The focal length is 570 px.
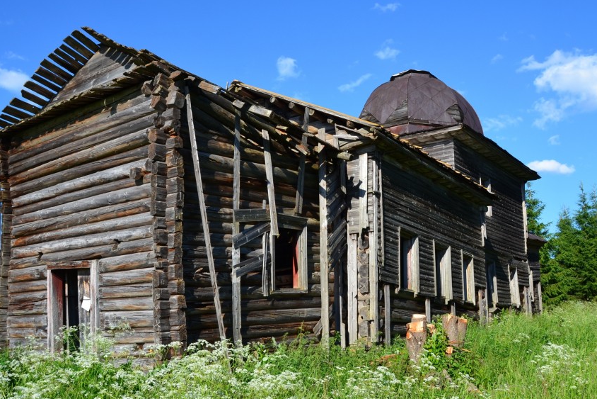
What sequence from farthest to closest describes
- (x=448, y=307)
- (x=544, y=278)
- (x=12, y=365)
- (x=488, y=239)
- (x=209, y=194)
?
(x=544, y=278) > (x=488, y=239) > (x=448, y=307) > (x=209, y=194) > (x=12, y=365)

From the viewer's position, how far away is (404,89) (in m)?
22.1

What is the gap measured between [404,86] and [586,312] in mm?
10409

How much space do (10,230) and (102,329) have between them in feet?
14.5

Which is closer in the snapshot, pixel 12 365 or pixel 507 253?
pixel 12 365

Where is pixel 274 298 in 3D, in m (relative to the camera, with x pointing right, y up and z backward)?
(-0.45, -1.88, -10.85)

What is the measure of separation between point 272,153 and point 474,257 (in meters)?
10.4

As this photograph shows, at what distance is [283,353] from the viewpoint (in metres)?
9.02

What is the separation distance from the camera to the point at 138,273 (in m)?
9.72

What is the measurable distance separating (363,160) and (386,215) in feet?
4.97

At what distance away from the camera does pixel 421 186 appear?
15752mm

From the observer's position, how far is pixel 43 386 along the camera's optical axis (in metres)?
5.56

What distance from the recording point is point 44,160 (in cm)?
1228

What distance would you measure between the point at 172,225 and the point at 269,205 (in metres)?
2.18

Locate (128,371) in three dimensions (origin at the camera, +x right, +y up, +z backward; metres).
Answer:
(-2.47, -2.50, -8.34)

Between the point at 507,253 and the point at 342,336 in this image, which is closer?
the point at 342,336

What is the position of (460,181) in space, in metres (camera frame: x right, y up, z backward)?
(4.86, 0.53, -17.10)

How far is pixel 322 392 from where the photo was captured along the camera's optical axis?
275 inches

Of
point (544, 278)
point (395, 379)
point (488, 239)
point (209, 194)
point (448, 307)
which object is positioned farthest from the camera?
point (544, 278)

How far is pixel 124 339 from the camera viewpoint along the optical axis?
9705 mm

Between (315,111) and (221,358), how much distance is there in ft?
25.8

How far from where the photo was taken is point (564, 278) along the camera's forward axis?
32.2 m

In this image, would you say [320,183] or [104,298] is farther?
[320,183]
